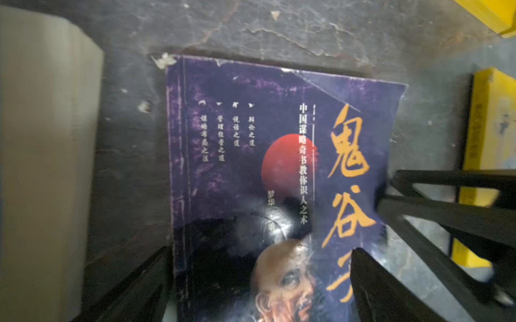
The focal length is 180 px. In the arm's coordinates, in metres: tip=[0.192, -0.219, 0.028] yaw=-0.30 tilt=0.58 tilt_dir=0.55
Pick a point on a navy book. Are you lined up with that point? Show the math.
Navy book: pixel (278, 136)
Where the gripper would land: (255, 253)
Error right in the image: about 0.014 m
Error up in the image: about 0.060 m
Image right, in the arm's axes = (cos(yaw), sin(yaw)) = (cos(-0.30), sin(-0.30)) = (0.955, -0.296)
Image up, in the arm's axes = (-sin(yaw), cos(yaw)) = (0.296, 0.955)
Move = error right * image right + error up * image up = 0.014 * (0.955, -0.296) + 0.060 * (0.296, 0.955) = (0.031, 0.053) m
New position = tip + move = (0.192, -0.219) + (0.031, 0.053) = (0.223, -0.166) m
Length of the move = sqrt(0.031^2 + 0.053^2) = 0.061 m
Lined up (within 0.02 m)? 0.061 >= 0.02, so no
